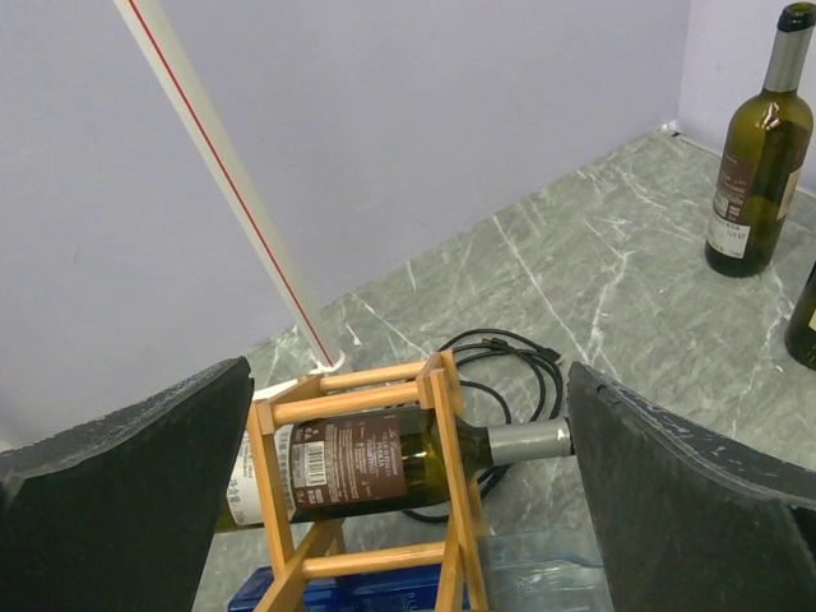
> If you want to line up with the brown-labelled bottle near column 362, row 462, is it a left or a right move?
Left.
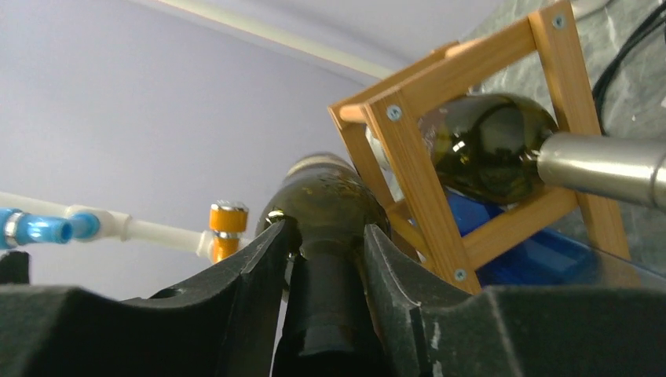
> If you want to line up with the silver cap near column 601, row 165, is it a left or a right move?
Right.
